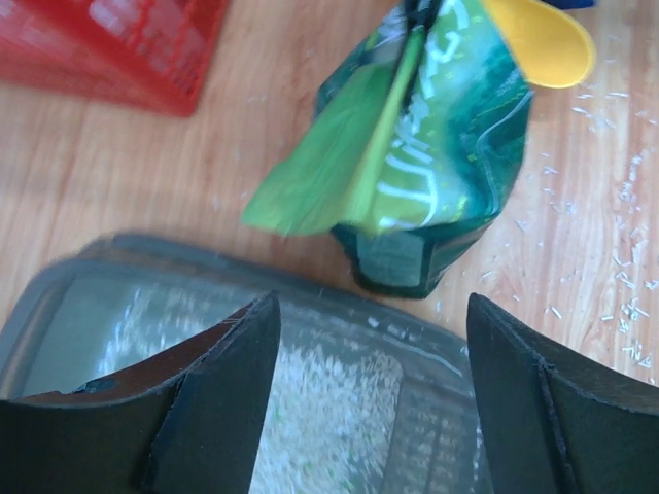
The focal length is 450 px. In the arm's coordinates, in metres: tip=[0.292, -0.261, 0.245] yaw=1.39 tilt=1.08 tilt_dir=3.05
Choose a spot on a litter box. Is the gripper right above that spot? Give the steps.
Litter box: pixel (373, 431)
Going straight down, the gripper lands at: (408, 318)
Gap right in the image ≈ -0.034 m
Gap up in the image ≈ -0.090 m
Image right, in the arm's axes = (cos(yaw), sin(yaw)) = (cos(1.39), sin(1.39)) = (0.180, 0.984)
Image up, in the arm's axes = (-sin(yaw), cos(yaw)) = (-0.984, 0.180)
Move = gap right × image right + gap up × image up = -0.034 × (0.180, 0.984) + (-0.090) × (-0.984, 0.180) = (0.082, -0.050) m
Goal = tip + move = (0.292, -0.261) + (0.082, -0.050) = (0.374, -0.311) m
Distance to move = √(0.082² + (-0.050)²) = 0.096 m
Lined up (within 0.02 m)? 0.096 ≥ 0.02, so no
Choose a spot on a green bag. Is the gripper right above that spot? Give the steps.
Green bag: pixel (394, 177)
Going straight down, the gripper lands at: (408, 318)
Gap right in the image ≈ 0.001 m
Gap up in the image ≈ 0.067 m
Image right, in the arm's axes = (cos(yaw), sin(yaw)) = (cos(1.39), sin(1.39)) = (0.180, 0.984)
Image up, in the arm's axes = (-sin(yaw), cos(yaw)) = (-0.984, 0.180)
Move = gap right × image right + gap up × image up = 0.001 × (0.180, 0.984) + 0.067 × (-0.984, 0.180) = (-0.066, 0.013) m
Goal = tip + move = (0.292, -0.261) + (-0.066, 0.013) = (0.226, -0.248) m
Distance to move = √((-0.066)² + 0.013²) = 0.067 m
Lined up (within 0.02 m)? 0.067 ≥ 0.02, so no
